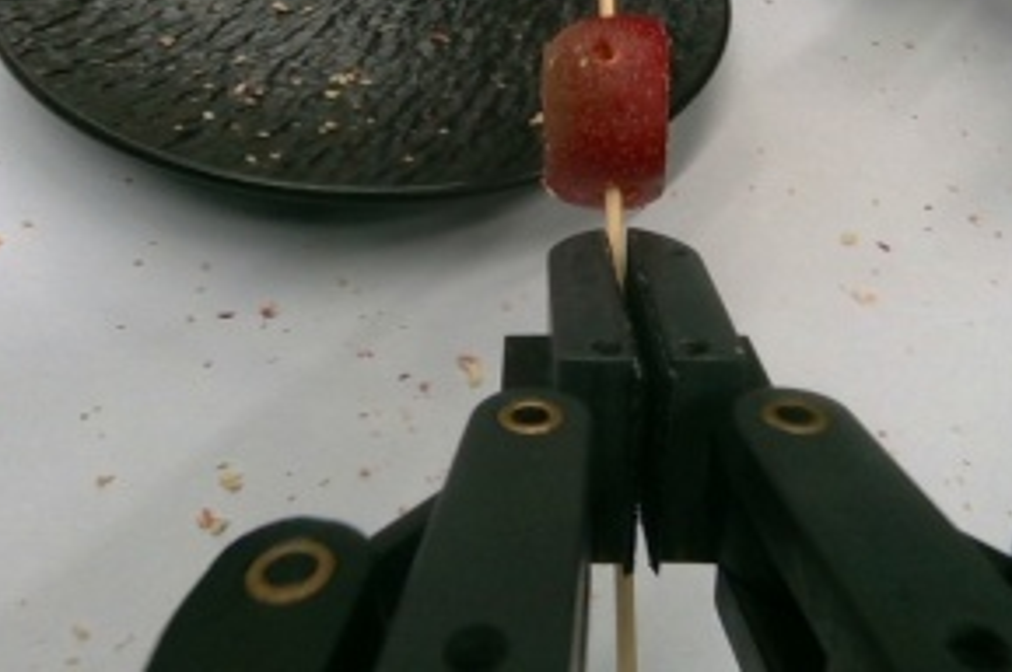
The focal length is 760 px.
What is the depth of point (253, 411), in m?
0.152
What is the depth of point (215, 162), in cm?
16.1
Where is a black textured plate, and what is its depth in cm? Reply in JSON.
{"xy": [267, 8], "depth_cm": 21.6}
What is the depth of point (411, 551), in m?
0.066
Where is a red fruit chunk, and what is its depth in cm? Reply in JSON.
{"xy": [604, 85], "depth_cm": 9.8}
